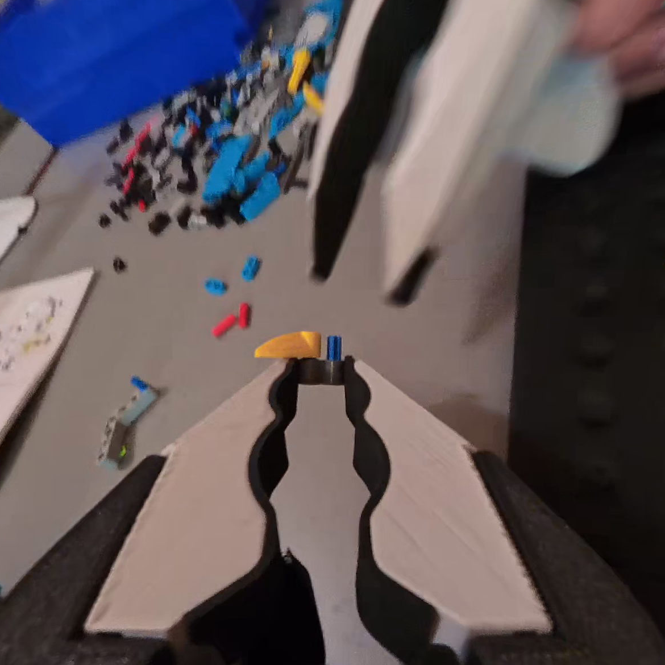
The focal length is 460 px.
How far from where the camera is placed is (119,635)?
0.056m

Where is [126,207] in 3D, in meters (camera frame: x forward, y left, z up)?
(0.401, 0.172, 0.099)

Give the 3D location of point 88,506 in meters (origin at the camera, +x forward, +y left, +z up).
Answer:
(0.228, 0.130, -0.094)

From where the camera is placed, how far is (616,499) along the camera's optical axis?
0.124 m

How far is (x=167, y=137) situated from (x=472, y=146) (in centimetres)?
39.4

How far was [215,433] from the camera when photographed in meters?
0.097

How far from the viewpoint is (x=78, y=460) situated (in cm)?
25.2

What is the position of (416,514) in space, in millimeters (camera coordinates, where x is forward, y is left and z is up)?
(76, -15, -33)

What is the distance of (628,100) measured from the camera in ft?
0.699

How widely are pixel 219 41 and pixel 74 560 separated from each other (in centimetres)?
47.1

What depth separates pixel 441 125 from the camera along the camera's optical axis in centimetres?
11.0

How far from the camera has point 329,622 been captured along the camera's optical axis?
15.0 cm

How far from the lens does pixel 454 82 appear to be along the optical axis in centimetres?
10.8

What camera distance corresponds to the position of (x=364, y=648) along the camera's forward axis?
0.141 metres
